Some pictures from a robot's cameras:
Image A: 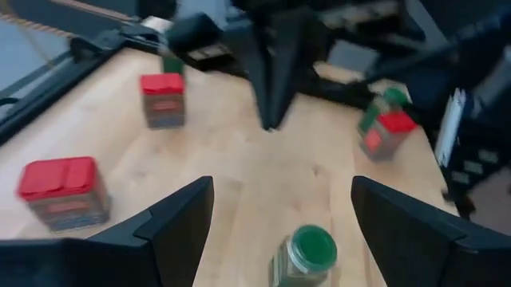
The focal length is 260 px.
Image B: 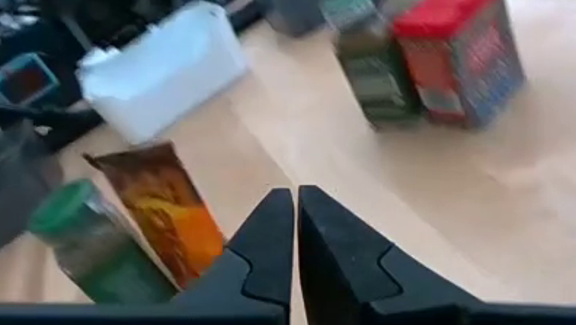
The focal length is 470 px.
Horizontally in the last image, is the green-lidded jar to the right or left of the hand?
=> Left.
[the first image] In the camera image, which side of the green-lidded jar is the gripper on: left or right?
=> Left.
